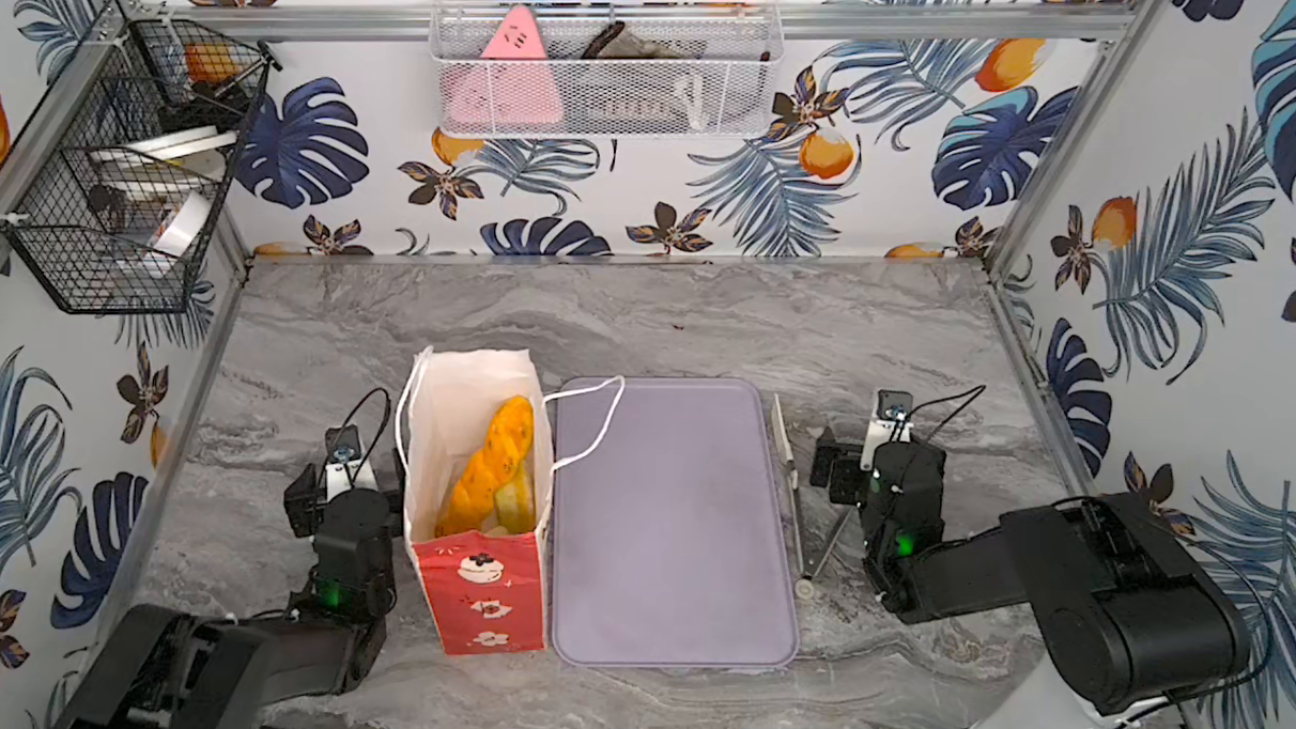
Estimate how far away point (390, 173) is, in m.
1.151
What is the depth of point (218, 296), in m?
1.235
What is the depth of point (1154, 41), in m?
0.948
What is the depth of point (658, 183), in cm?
116.1
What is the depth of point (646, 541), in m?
0.943
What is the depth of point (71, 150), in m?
0.804
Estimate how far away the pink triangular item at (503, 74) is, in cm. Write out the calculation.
Opposite edges: (503, 19), (503, 128)
Actual size ≈ 11.9 cm
Size in the image = 128 − 19 = 109 px
Focal length ≈ 800 px
Distance from the camera = focal length × actual size / size in the image = 800 × 11.9 / 109 = 87.3 cm
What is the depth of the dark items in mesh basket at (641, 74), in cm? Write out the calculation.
Opposite edges: (566, 74), (716, 74)
Actual size ≈ 18.0 cm
Size in the image = 716 − 566 = 150 px
Distance from the camera = focal length × actual size / size in the image = 800 × 18.0 / 150 = 96.0 cm
